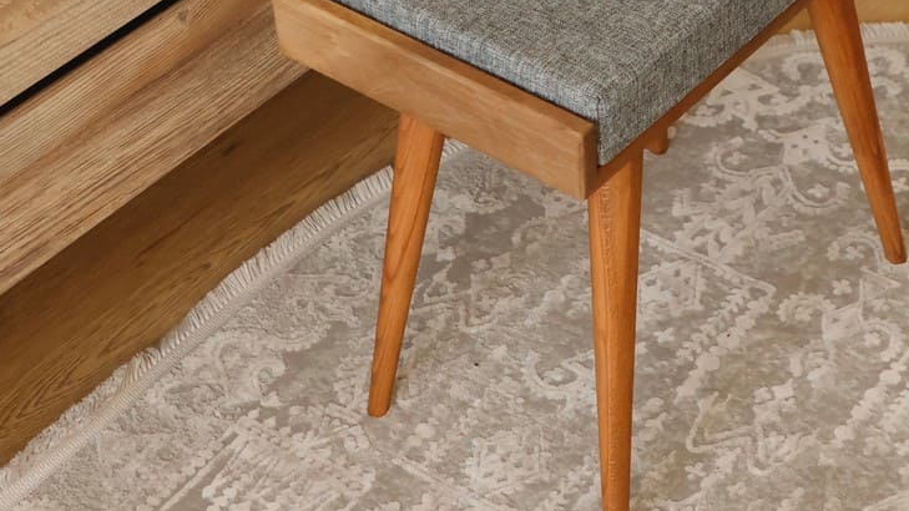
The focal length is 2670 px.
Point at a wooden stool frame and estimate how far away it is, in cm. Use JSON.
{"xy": [562, 166], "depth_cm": 172.7}
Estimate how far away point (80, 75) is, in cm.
190.9
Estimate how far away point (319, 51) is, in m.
1.84
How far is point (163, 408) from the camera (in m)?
2.04
